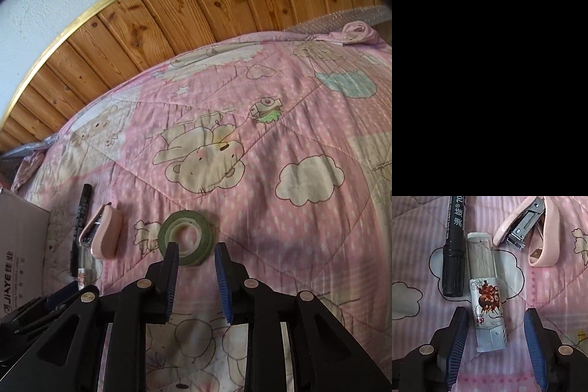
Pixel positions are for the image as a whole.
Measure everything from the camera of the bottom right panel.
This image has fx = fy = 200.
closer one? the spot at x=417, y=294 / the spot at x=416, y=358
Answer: The spot at x=416, y=358.
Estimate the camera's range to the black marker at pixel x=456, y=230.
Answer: 127 mm.
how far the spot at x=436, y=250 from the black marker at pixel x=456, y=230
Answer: 20 mm.
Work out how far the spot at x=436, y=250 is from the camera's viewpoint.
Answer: 132 mm.
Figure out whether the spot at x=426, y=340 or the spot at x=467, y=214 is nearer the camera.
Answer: The spot at x=426, y=340.
